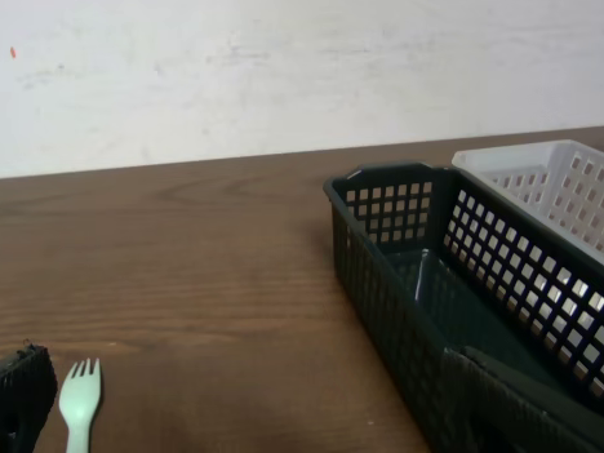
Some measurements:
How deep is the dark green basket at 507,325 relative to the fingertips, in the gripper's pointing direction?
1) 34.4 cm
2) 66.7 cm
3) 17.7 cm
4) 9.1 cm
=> 3
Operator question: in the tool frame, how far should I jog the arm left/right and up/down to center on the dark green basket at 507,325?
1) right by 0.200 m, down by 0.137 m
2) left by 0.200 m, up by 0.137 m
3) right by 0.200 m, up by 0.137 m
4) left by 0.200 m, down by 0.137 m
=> 1
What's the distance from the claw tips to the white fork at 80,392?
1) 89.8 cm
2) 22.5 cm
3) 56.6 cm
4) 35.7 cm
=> 2
